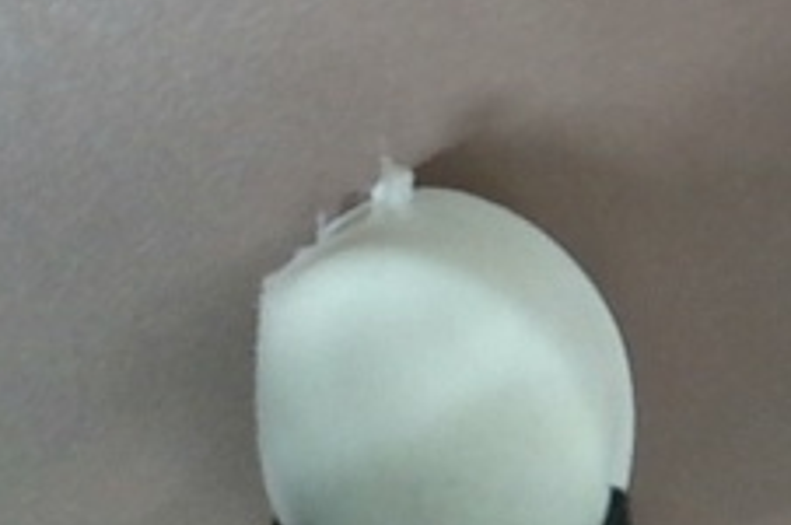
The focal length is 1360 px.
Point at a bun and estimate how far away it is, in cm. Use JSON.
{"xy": [439, 372], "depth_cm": 13.9}
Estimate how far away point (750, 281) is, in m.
0.17
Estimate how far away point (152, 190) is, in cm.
16.7
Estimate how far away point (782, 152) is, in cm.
16.3
